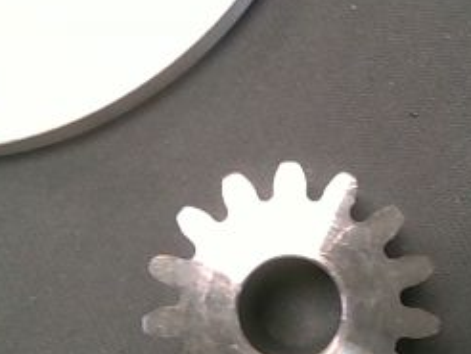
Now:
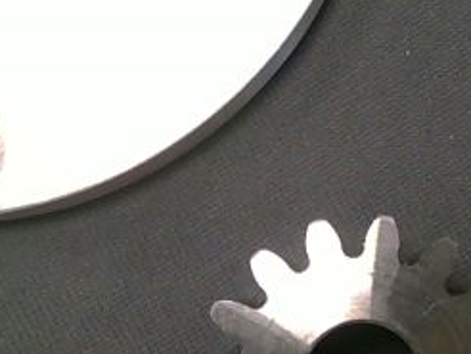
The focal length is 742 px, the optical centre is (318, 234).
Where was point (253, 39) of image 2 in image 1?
out of view
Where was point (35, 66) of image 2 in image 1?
[14, 16]
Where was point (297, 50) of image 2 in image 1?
[253, 5]
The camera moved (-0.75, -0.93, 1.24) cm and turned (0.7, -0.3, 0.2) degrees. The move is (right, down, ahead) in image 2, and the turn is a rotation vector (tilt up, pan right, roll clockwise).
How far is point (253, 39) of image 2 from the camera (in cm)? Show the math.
Same point in image 1: out of view, so can't triangulate
Depth ~ 11.2 cm
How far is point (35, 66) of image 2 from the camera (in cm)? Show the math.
Same point in image 1: (14, 16)
Lens distortion: small
With the camera's turn undone = (14, 16) rotated by (-0.7, 0.3, -0.2) degrees = (19, 27)
Disparity in y = 27 - 66 = -39 px
Pixels from centre = 27 - 234 = -207 px
Depth = (focal length * move down - pixels from centre * move ahead) / disparity = (742 * (-0.93) - (-207) * 1.24) / (-39) = (-690.06 - (-256.68)) / (-39) = -433.38 / (-39) = 11.1 cm
